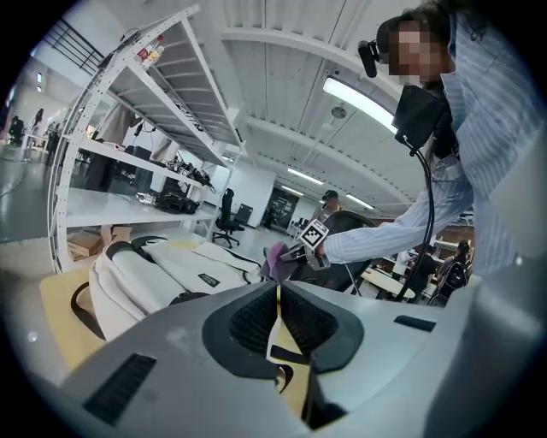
Does pixel (x=339, y=131) lie farther from the camera than the backpack at (x=162, y=275)? (Y/N)
Answer:
Y
From where this photo was taken, how far away is pixel (x=226, y=216)? Roughly is fine. Tell me briefly.
Answer:
I'd say 2.5 m.
Depth estimate for pixel (x=386, y=216), please. Roughly is fine. Tell me briefly.
Answer:
The camera is 4.1 m from pixel (x=386, y=216).
So how far away from us is pixel (x=357, y=130) in this picture? Roughly is fine. Tell me briefly.
Answer:
Approximately 1.8 m.
Who's closer to the camera, pixel (x=385, y=243) or pixel (x=257, y=217)? Tell me briefly.
Answer:
Pretty sure it's pixel (x=385, y=243).
